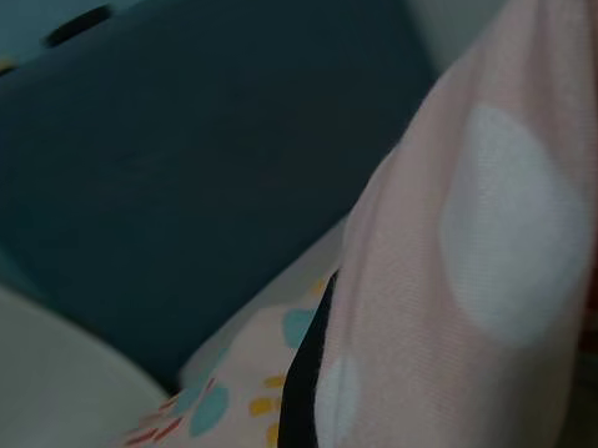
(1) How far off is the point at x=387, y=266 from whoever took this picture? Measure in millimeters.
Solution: Approx. 65 mm.
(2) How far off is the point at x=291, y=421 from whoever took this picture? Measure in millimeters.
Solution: Approx. 71 mm.
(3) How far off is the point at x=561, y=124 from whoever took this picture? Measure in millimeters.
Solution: Approx. 53 mm.
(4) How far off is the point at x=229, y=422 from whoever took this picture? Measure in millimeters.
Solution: Approx. 118 mm.
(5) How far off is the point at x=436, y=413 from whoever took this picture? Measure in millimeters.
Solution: Approx. 56 mm.
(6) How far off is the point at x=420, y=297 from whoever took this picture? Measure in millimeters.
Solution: Approx. 60 mm.
